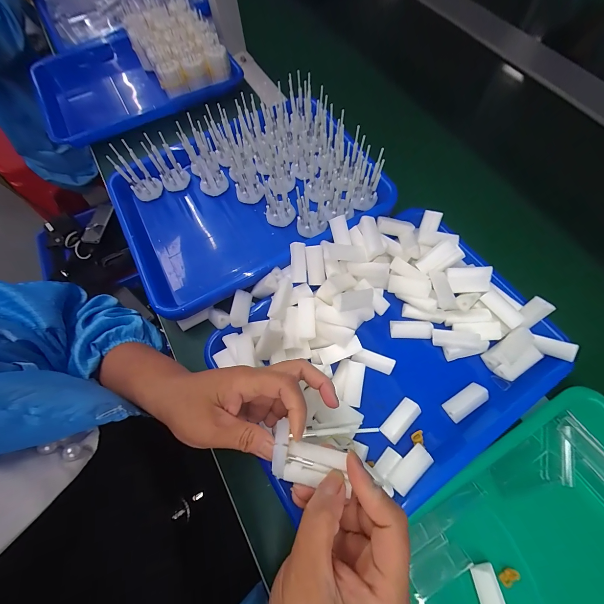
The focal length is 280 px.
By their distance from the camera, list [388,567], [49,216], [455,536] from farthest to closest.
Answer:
[49,216] > [455,536] > [388,567]

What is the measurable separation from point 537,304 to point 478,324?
0.06 meters

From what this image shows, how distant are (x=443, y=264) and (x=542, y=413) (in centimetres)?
17.6

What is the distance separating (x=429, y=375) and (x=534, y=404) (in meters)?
0.10

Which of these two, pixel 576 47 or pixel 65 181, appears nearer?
pixel 65 181

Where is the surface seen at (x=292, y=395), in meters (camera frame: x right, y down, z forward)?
(-0.006, 0.065, 0.191)

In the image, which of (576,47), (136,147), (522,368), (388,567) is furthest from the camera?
(576,47)

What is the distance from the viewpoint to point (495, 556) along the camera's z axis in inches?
9.93

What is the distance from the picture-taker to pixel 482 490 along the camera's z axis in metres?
0.26

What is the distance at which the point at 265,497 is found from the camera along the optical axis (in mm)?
277

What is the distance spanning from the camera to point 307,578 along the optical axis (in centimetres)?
14.3

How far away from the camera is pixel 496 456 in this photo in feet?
0.85

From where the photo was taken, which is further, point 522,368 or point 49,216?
point 49,216

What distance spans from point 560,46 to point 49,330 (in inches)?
68.13

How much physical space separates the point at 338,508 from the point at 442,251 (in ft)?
0.89

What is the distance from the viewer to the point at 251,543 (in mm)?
262

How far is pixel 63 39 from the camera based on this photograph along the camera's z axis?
519 mm

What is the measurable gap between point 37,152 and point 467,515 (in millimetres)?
1184

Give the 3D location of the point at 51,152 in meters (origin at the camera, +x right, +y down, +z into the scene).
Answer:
(-0.684, -0.409, 0.752)

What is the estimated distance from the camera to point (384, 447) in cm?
28.1

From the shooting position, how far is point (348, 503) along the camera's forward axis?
0.604 feet

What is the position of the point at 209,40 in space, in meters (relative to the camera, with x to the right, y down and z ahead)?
(-0.151, -0.424, 0.447)

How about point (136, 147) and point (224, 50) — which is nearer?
point (136, 147)
